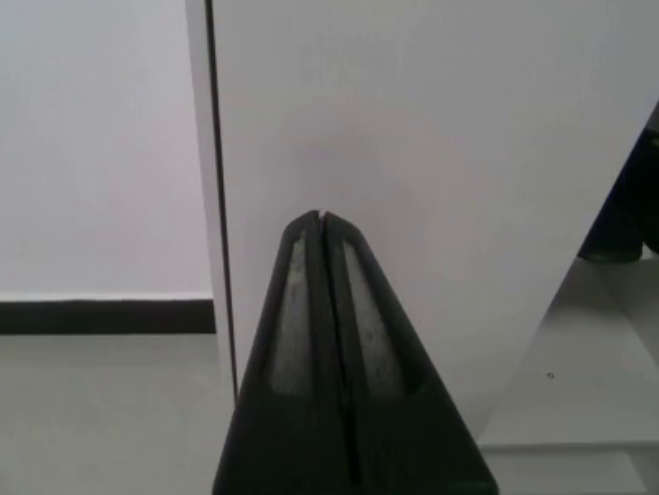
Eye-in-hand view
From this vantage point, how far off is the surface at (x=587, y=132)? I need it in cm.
32.5 cm
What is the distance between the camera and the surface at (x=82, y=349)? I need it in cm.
78.3 cm
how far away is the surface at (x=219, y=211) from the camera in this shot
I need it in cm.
32.2 cm
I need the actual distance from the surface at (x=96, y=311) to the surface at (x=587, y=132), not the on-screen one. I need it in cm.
68.3 cm
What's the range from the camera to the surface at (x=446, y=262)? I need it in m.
0.382 m
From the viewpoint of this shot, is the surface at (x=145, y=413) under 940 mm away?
yes
